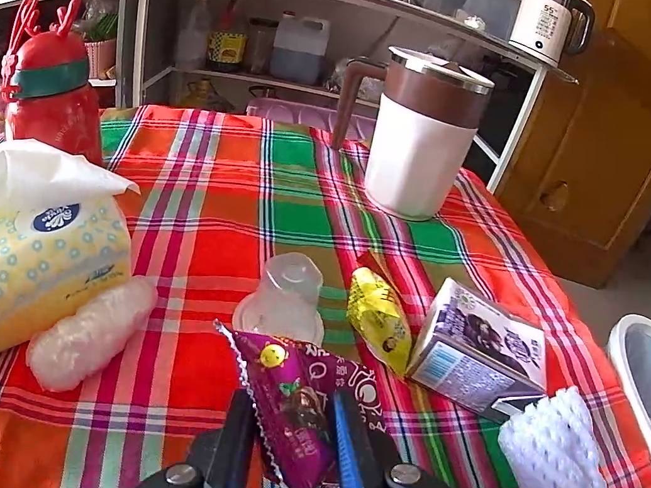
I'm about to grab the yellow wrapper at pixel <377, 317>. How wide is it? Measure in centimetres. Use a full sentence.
The span of the yellow wrapper at pixel <377, 317> from edge to edge is 2.5 centimetres.
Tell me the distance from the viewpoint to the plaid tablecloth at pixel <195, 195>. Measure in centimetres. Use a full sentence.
The plaid tablecloth at pixel <195, 195> lies at roughly 27.7 centimetres from the camera.
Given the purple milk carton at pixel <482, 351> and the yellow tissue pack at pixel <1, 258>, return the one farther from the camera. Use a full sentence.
Ranking the purple milk carton at pixel <482, 351> and the yellow tissue pack at pixel <1, 258> by depth, the farther comes out as the purple milk carton.
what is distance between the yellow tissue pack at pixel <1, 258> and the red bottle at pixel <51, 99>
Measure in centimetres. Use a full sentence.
In the real scene, the yellow tissue pack at pixel <1, 258> and the red bottle at pixel <51, 99> are separated by 14.5 centimetres, point to point.
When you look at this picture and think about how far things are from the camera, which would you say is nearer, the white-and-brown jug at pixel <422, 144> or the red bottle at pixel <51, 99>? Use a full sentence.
Checking the white-and-brown jug at pixel <422, 144> against the red bottle at pixel <51, 99>, the one with less depth is the red bottle.
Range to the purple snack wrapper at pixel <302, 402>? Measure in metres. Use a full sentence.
The range from the camera to the purple snack wrapper at pixel <302, 402> is 0.108 metres.
